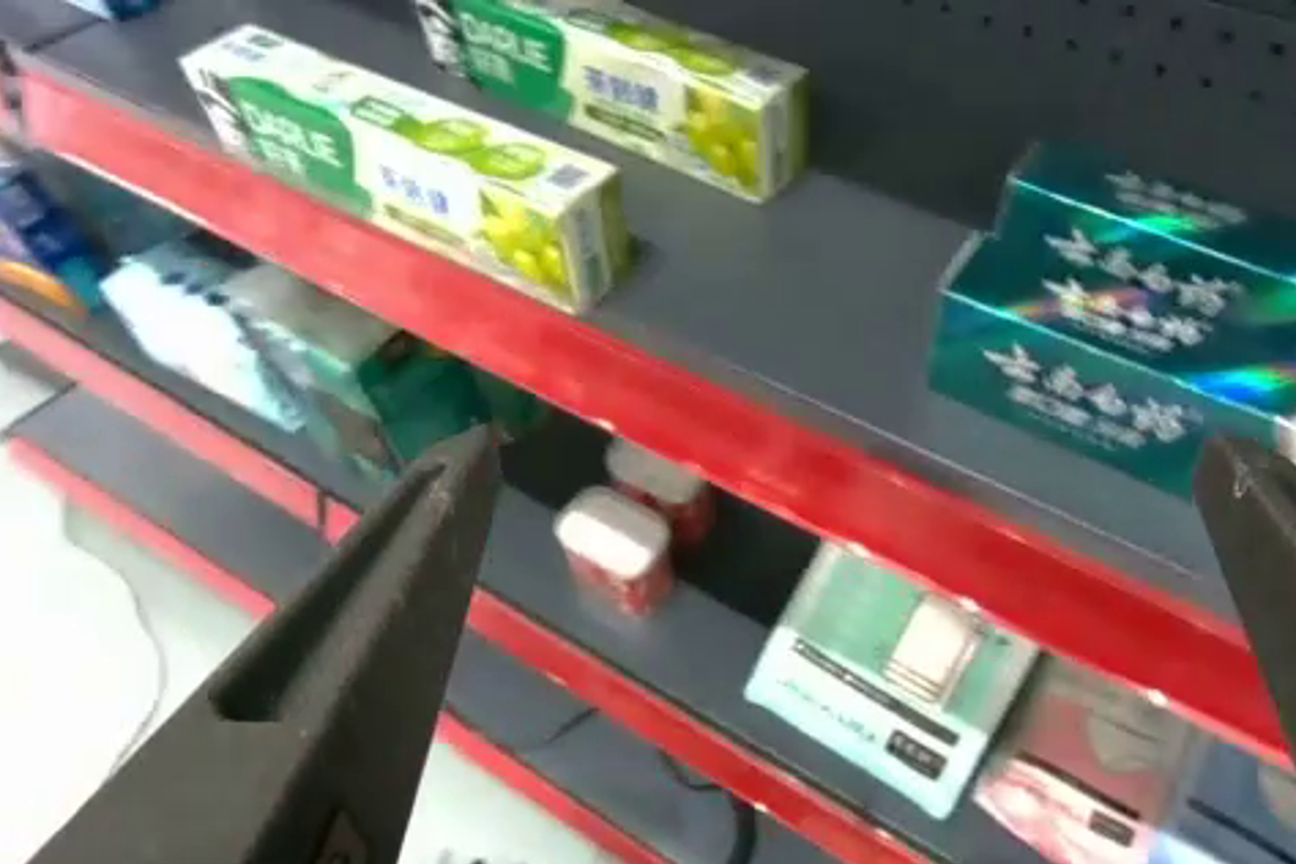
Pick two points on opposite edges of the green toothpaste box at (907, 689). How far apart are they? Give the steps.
True size: about 17.5 cm
Endpoints: (781, 621), (990, 734)
Apparent size = sqrt((990 - 781)^2 + (734 - 621)^2) = 238 px
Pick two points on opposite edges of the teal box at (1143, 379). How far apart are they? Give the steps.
True size: about 11.3 cm
Endpoints: (939, 320), (1275, 418)
Apparent size = sqrt((1275 - 939)^2 + (418 - 320)^2) = 350 px
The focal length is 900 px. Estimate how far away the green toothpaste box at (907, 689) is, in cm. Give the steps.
Distance from the camera = focal length * true size / apparent size = 900 * 17.5 / 238 = 66.2 cm
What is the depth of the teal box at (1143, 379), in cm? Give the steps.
Distance from the camera = focal length * true size / apparent size = 900 * 11.3 / 350 = 29.1 cm
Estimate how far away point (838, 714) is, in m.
0.677
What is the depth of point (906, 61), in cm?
50.7
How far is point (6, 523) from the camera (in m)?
1.401
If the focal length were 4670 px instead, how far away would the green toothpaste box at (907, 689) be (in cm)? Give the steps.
Distance from the camera = focal length * true size / apparent size = 4670 * 17.5 / 238 = 343.4 cm
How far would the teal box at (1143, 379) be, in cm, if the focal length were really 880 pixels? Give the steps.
Distance from the camera = focal length * true size / apparent size = 880 * 11.3 / 350 = 28.4 cm
